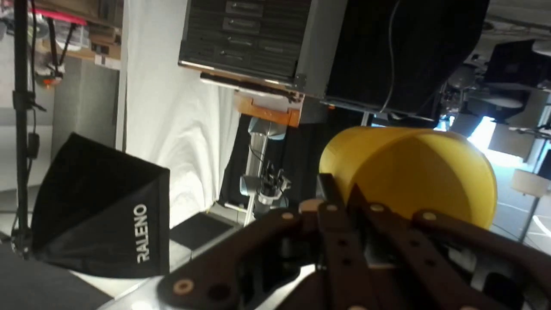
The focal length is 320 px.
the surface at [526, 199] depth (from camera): 4.2 m.
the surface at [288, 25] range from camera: 1.4 m.
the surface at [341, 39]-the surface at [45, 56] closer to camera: The surface at [341, 39].
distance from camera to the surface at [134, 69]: 1.7 m.
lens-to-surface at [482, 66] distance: 3.6 m.
